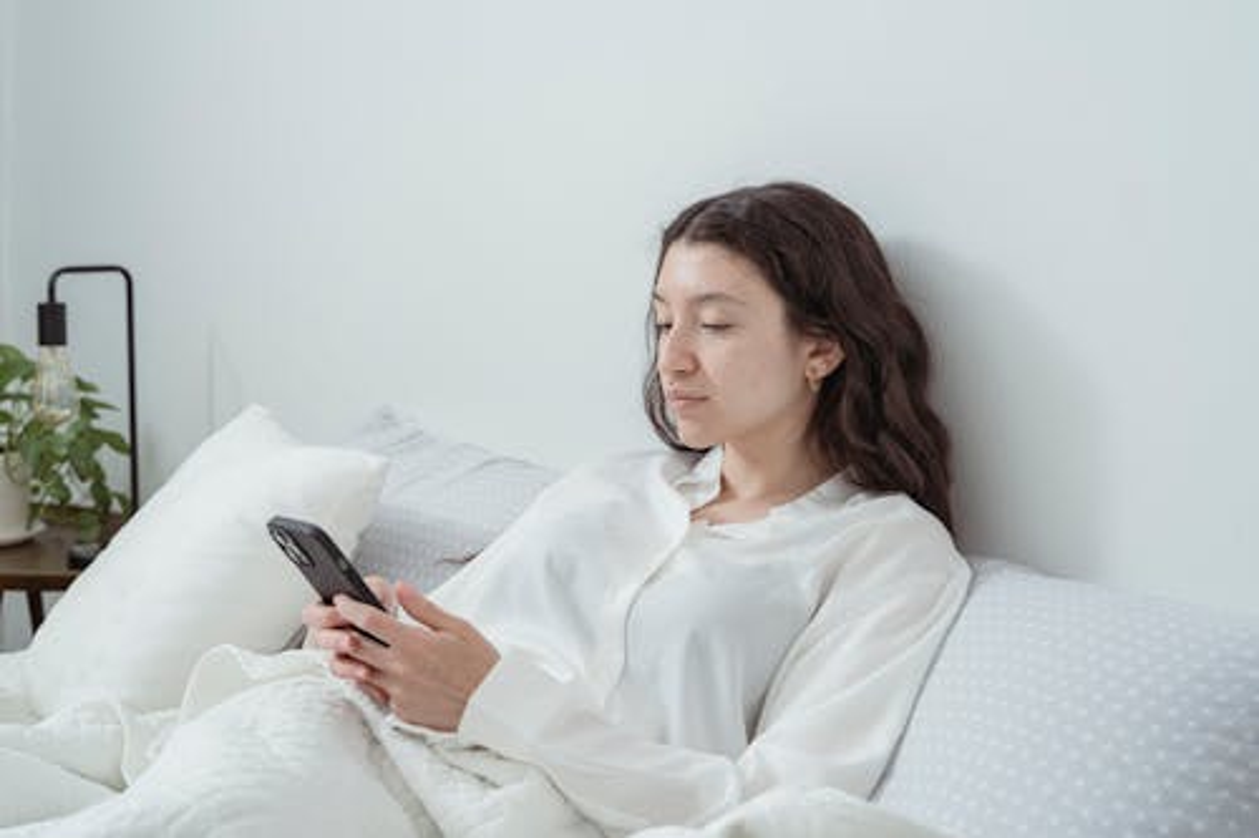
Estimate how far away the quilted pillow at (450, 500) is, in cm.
183.3
